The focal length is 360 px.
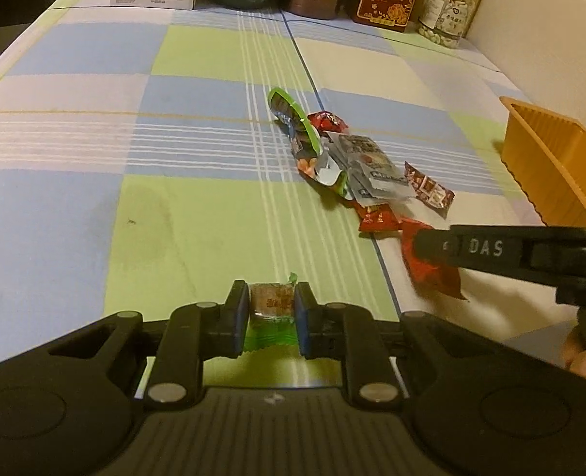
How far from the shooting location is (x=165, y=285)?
0.195m

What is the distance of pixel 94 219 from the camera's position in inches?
8.14

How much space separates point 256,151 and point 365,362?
232 millimetres

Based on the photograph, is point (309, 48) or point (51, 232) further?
point (309, 48)

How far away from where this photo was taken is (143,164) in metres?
0.245

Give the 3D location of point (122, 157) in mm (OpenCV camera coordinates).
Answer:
(-127, -58, 243)

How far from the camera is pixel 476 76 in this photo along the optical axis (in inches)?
21.05

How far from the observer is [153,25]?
1.275 ft

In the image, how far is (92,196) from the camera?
21.6 cm

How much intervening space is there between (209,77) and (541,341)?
0.389 m

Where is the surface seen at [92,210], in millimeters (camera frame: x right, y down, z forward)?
(-130, -15, 210)

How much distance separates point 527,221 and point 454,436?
33.8 centimetres

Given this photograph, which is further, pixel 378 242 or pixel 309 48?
pixel 309 48

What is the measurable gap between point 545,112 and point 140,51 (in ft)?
1.625

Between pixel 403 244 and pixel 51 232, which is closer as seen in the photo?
pixel 51 232

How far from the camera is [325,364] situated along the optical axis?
0.189 meters

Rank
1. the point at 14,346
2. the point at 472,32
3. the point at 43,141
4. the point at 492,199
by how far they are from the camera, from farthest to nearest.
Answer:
the point at 472,32, the point at 492,199, the point at 43,141, the point at 14,346

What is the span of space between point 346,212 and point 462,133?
0.227 metres

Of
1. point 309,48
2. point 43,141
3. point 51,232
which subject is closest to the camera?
point 51,232

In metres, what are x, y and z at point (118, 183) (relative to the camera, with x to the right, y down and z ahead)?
(-0.121, -0.036, 0.228)

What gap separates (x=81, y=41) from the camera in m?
0.334

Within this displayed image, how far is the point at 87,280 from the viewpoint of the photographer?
182 millimetres

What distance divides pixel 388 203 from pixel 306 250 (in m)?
0.078
